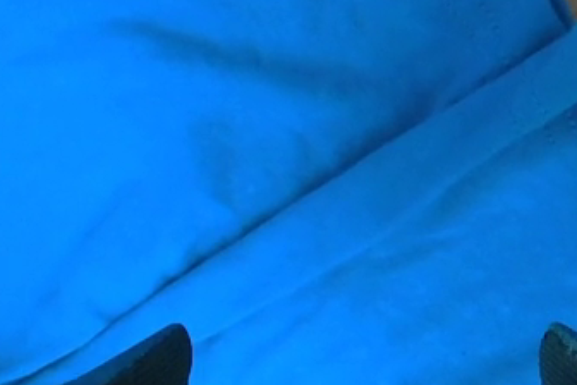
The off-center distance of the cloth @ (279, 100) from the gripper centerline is twenty-five millimetres left.
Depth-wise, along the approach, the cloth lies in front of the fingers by seventy-two millimetres.
